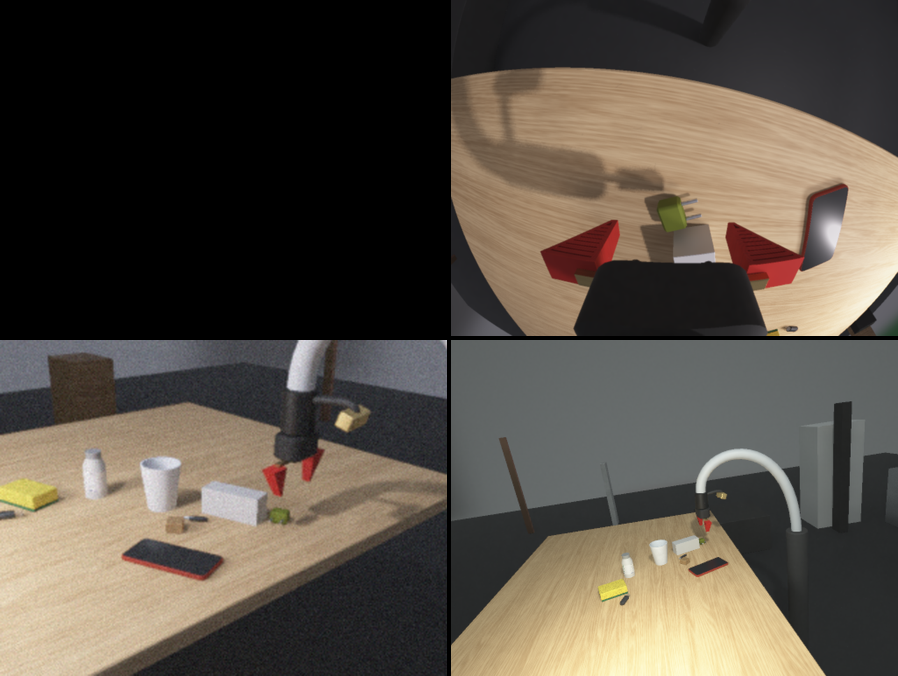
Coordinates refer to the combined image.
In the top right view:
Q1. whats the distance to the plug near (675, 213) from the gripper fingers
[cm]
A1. 5.2 centimetres.

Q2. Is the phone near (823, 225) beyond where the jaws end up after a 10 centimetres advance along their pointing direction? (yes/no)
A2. No.

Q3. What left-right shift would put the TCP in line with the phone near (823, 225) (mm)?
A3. 211 millimetres to the right.

